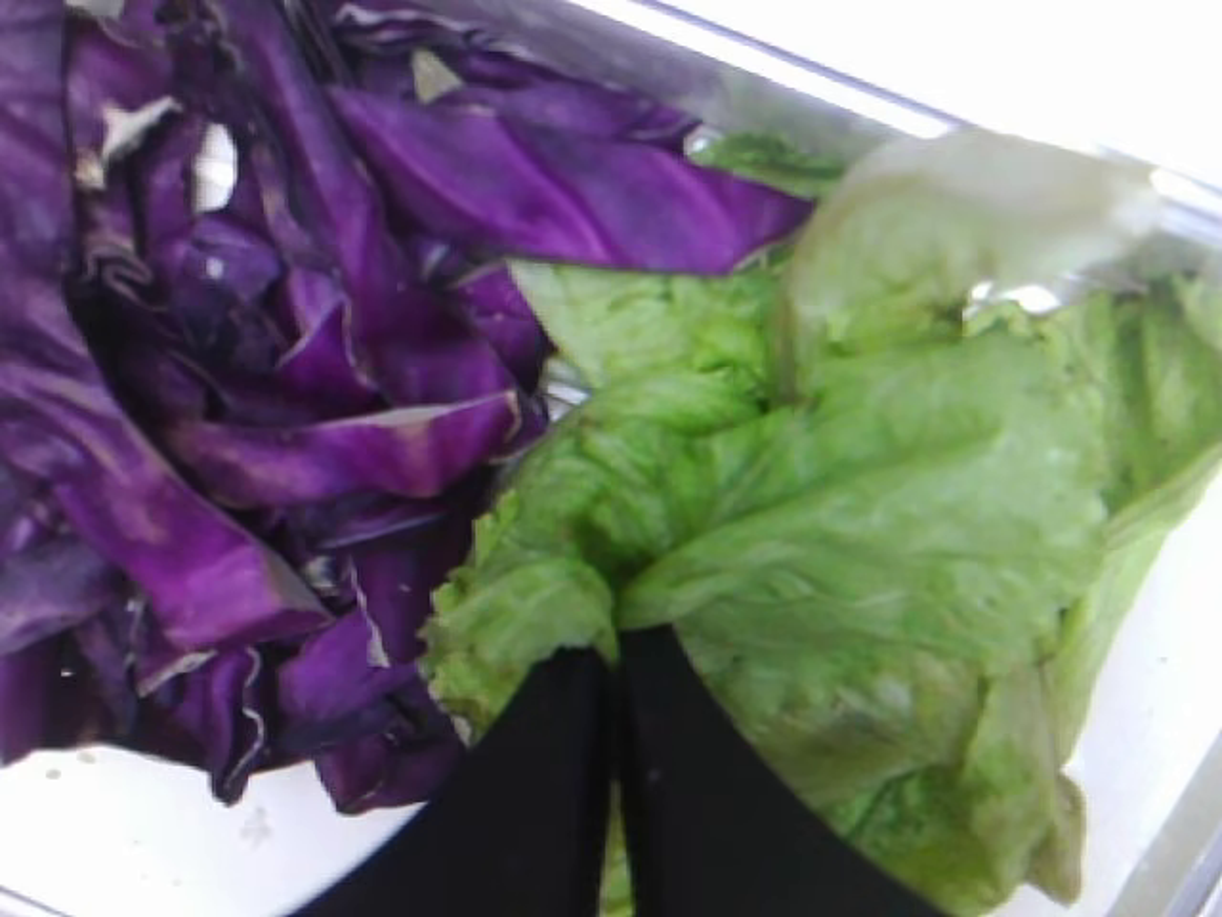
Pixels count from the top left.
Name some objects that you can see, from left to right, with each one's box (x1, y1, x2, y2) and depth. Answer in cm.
- clear plastic container: [424, 0, 1222, 917], 15.0 cm
- green lettuce leaf: [691, 132, 846, 199], 12.5 cm

